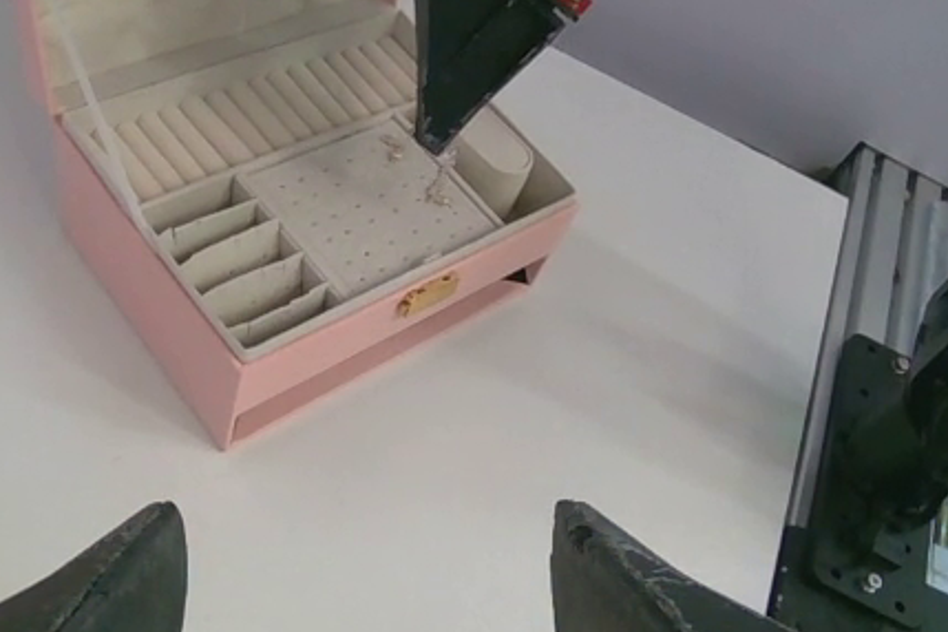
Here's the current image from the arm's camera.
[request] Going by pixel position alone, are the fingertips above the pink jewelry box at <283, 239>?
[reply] no
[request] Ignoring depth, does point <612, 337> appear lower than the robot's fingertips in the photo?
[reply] no
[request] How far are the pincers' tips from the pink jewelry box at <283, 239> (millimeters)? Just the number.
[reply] 340
